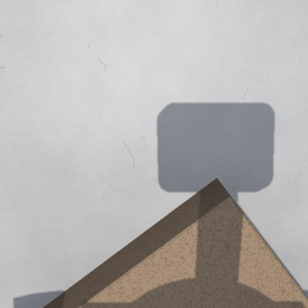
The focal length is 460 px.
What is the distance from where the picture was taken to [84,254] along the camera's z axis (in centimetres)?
20.3

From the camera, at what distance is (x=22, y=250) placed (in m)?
0.203

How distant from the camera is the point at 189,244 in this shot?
163mm

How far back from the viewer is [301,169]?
7.78 inches

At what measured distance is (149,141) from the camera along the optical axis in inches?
7.73

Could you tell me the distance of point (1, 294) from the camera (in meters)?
0.205
